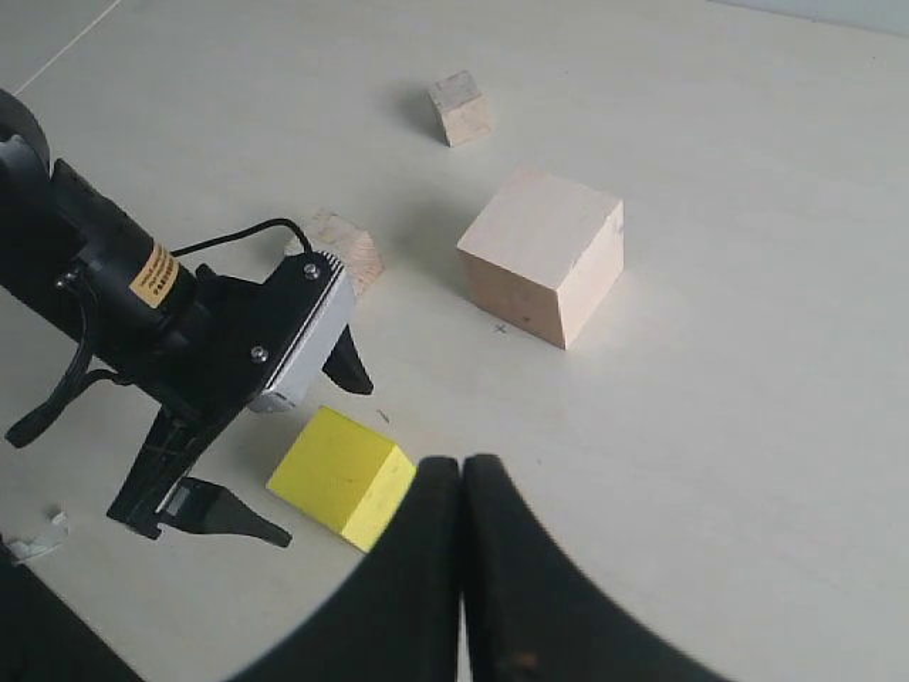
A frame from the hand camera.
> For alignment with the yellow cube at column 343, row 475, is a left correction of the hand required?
Yes.
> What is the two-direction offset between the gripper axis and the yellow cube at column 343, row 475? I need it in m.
The alignment correction needed for the yellow cube at column 343, row 475 in the end effector's frame is 0.063 m to the left and 0.161 m down.
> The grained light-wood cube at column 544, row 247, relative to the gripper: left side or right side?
That's right.
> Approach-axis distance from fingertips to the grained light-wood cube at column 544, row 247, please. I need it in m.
Something like 0.332 m.
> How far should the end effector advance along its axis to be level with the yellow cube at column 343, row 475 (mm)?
Something like 256 mm.
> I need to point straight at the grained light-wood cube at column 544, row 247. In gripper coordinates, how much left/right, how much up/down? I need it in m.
Move 0.062 m to the right and 0.043 m down.
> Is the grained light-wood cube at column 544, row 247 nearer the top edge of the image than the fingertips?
Yes.
